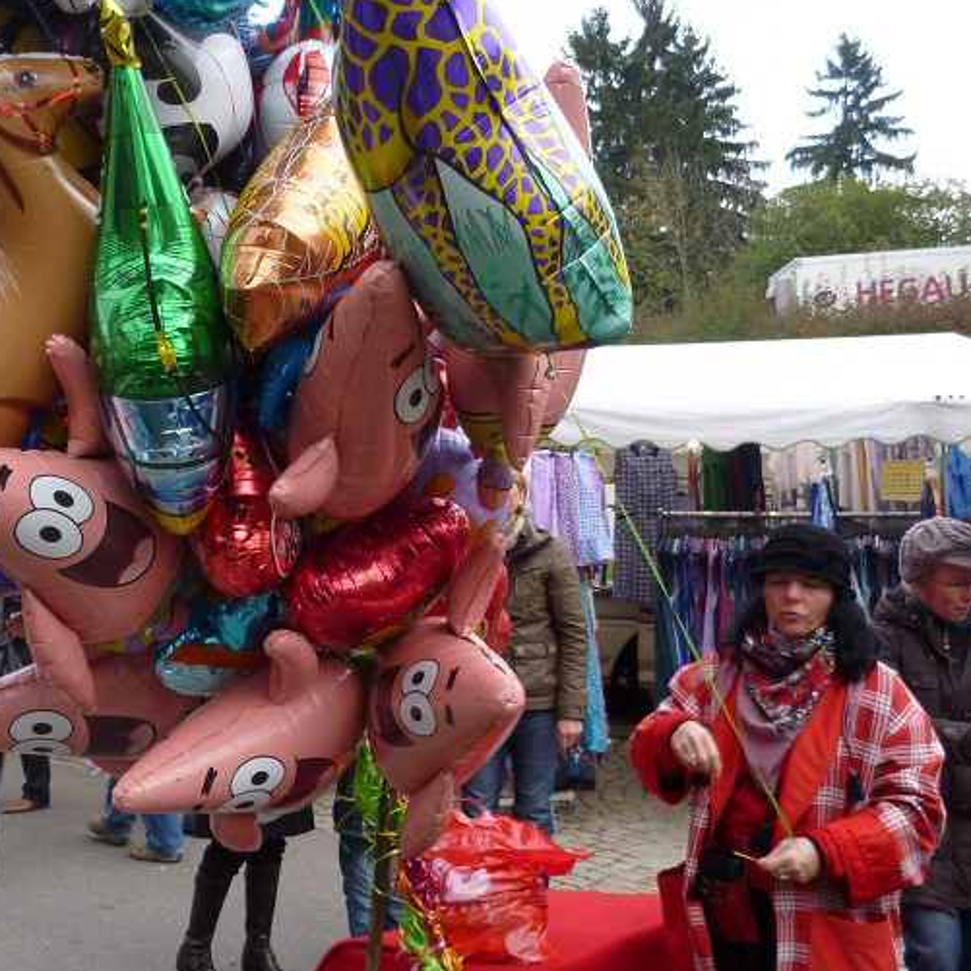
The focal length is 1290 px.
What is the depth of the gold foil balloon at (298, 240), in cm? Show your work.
Endpoints: (330, 99), (249, 353)
True size ~ 41.3 cm
Size in the image = sqrt((330 - 249)**2 + (353 - 99)**2) = 267 px
Distance = focal length * true size / size in the image = 1290 * 41.3 / 267 = 199.5 cm
